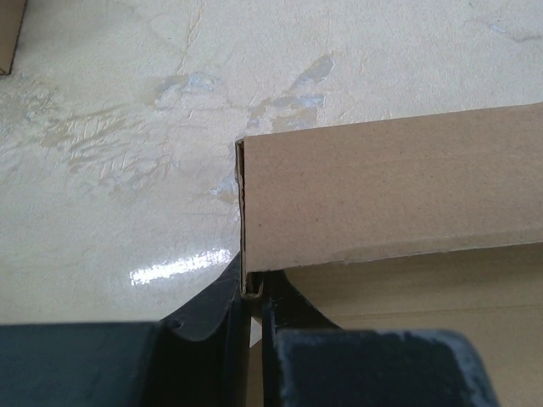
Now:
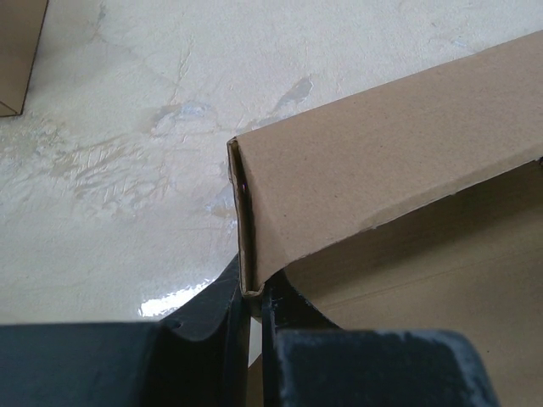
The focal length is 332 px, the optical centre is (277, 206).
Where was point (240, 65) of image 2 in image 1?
[255, 36]
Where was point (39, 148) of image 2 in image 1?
[29, 114]
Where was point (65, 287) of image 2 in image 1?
[57, 268]
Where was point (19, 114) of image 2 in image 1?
[8, 73]
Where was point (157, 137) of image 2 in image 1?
[161, 110]
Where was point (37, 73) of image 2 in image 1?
[27, 27]
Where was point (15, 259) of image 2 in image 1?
[3, 233]
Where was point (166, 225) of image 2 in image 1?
[168, 208]
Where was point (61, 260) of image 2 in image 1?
[53, 238]
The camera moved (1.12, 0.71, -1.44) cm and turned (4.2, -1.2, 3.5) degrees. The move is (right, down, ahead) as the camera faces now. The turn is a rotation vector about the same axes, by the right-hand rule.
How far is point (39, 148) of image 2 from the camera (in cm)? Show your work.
Match in image 1: (29, 114)
Lens distortion: small
Without the rotation = (29, 114) rotated by (-4.2, 1.2, -3.5) degrees = (39, 155)
Disparity in y = 155 - 148 = 7 px, too small to triangulate
Estimated depth: about 24.7 cm
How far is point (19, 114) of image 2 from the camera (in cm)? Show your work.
Match in image 1: (8, 73)
Lens distortion: small
Without the rotation = (8, 73) rotated by (-4.2, 1.2, -3.5) degrees = (19, 118)
Disparity in y = 118 - 114 = 4 px, too small to triangulate
Estimated depth: about 25.6 cm
